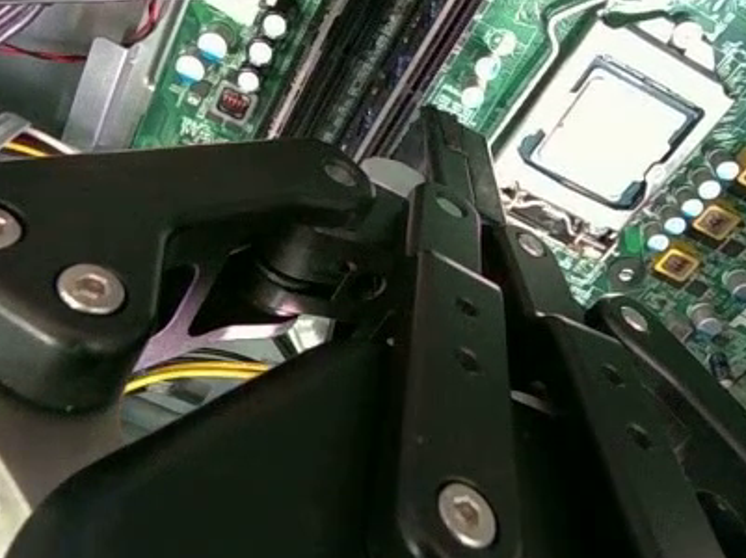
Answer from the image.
[request] To grasp the square metal processor socket at (624, 108), what opening width is needed? I need it in cm. Tell me briefly.
[reply] For the square metal processor socket at (624, 108), the width is 5.7 centimetres.
[request] depth from camera for the square metal processor socket at (624, 108)
I need it in cm. Tell me briefly.
[reply] The distance from the camera to the square metal processor socket at (624, 108) is 20.0 centimetres.
